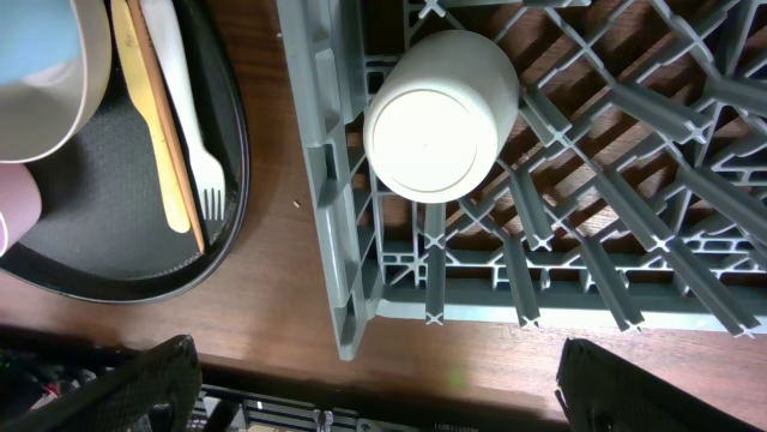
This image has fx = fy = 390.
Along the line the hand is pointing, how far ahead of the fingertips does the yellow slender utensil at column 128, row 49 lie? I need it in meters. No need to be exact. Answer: 0.21 m
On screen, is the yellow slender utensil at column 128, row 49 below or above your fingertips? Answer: above
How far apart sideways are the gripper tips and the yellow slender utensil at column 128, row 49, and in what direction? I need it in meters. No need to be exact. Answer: 0.17 m left
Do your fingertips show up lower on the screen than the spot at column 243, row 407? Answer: no
